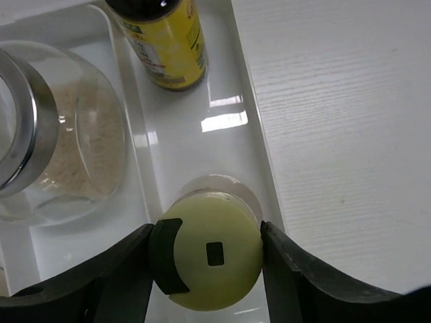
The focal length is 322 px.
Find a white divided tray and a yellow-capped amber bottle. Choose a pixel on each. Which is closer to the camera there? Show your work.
White divided tray: at (249, 146), depth: about 23.4 cm
Yellow-capped amber bottle: at (161, 32), depth: about 14.6 cm
Compare the depths: 14.6 < 23.4
Answer: yellow-capped amber bottle
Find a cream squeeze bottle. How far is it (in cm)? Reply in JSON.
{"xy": [206, 271], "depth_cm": 12.8}
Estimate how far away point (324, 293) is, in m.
0.067
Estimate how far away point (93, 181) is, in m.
0.186
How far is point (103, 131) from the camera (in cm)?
19.1
